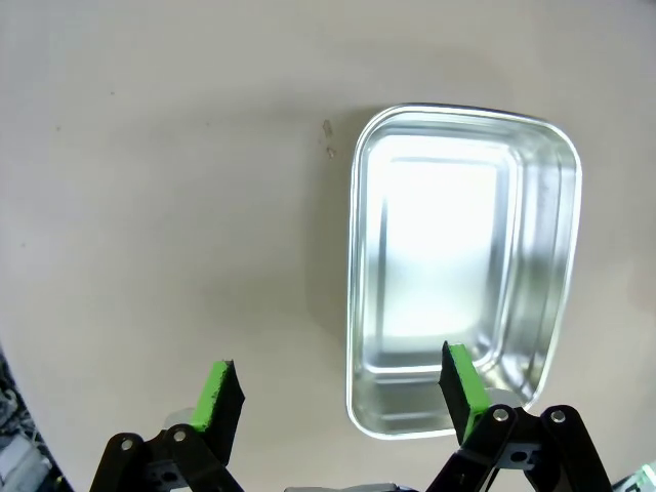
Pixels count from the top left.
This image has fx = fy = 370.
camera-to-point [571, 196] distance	17.3cm.
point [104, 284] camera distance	23.2cm.
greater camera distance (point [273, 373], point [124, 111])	Point [273, 373].
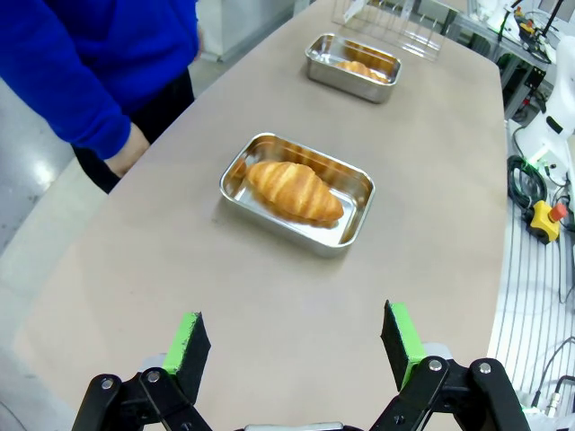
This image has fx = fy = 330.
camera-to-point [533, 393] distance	46.0cm.
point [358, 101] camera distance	59.4cm.
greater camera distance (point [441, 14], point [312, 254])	Point [441, 14].
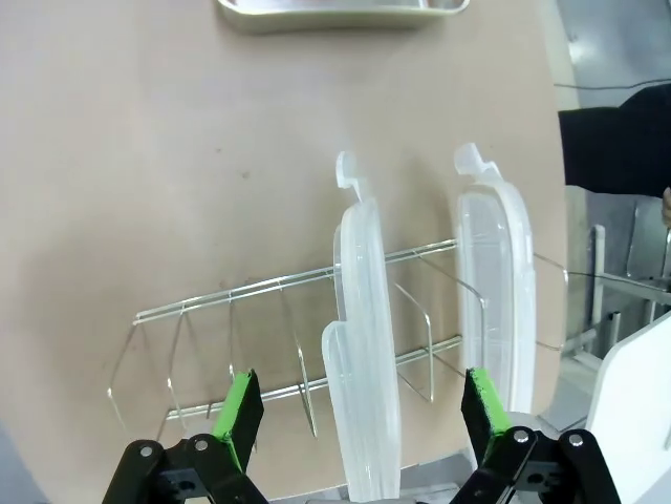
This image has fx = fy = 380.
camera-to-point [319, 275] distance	28.8cm.
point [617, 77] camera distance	139.2cm.
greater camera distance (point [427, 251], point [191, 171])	Point [427, 251].
